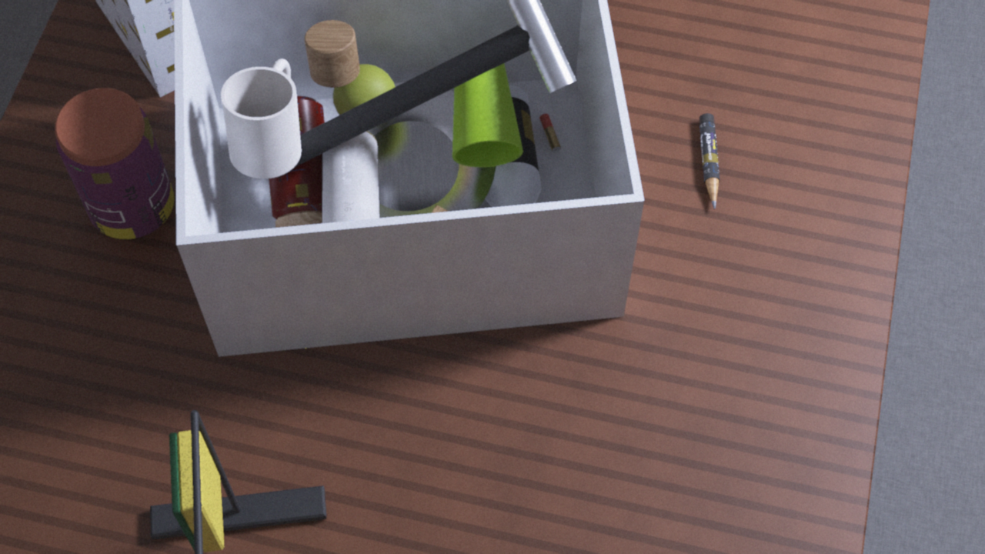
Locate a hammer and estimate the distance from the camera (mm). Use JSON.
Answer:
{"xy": [449, 77], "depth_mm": 1339}

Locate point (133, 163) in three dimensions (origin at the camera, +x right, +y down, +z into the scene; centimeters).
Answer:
(-34.0, -10.8, 139.6)

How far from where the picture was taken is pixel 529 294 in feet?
4.582

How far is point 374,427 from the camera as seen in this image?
1404 millimetres

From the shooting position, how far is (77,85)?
5.226ft

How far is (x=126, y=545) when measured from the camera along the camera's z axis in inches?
53.07

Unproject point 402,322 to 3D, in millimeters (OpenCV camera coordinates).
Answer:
(-87, 43, 1418)

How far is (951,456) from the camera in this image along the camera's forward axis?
228.6 cm

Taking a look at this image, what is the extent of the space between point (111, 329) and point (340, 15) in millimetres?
384

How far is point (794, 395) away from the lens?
142.0 centimetres

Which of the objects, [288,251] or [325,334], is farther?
[325,334]

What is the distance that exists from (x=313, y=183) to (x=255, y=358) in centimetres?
18.0

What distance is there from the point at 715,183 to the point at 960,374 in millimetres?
1013

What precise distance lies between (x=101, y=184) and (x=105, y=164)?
0.030 meters

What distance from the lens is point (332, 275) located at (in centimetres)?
132.2

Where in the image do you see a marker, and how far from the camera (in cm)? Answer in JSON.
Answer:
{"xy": [709, 155], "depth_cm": 153.2}

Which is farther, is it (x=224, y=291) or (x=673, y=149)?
(x=673, y=149)

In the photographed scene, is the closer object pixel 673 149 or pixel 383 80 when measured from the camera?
pixel 383 80

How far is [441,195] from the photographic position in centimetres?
148.1
